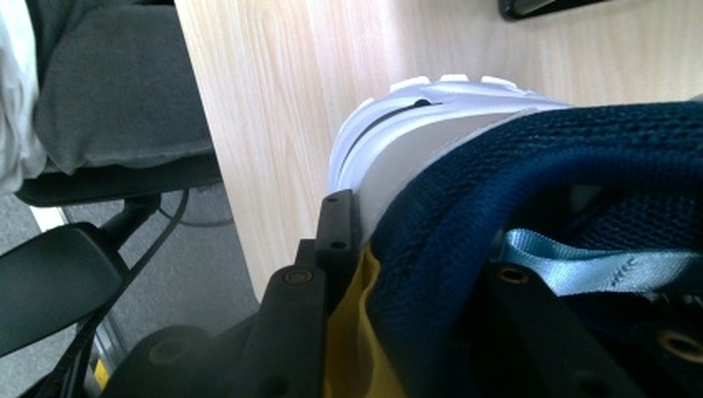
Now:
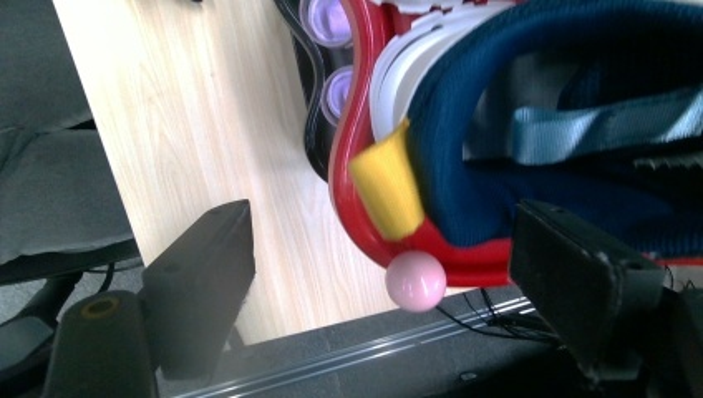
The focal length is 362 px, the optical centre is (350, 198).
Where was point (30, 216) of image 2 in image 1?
[88, 104]
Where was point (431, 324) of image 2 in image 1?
hidden
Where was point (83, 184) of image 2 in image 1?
[149, 63]
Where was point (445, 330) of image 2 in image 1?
hidden
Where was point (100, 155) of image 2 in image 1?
[171, 26]
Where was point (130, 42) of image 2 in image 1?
out of view
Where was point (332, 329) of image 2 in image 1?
hidden
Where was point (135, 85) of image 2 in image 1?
out of view
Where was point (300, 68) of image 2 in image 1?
out of view
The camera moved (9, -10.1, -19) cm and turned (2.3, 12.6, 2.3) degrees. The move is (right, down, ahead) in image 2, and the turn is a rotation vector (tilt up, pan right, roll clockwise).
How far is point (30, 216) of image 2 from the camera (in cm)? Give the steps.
Same point in image 1: (88, 104)
Lens distortion: small
With the camera's turn undone = (88, 104) rotated by (-2.3, -12.6, -2.3) degrees = (-60, 115)
Parallax in y = 115 - 216 = -101 px
Pixels from centre = 115 - 198 = -83 px
Depth = (focal length * move down - pixels from centre * move ahead) / parallax = (362 * (-10.1) - (-83) * (-19)) / (-101) = (-3656.2 - 1577) / (-101) = -5233.2 / (-101) = 51.8 cm
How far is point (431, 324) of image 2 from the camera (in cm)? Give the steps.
Same point in image 1: hidden, so can't triangulate
Depth by eye ~ 140.8 cm
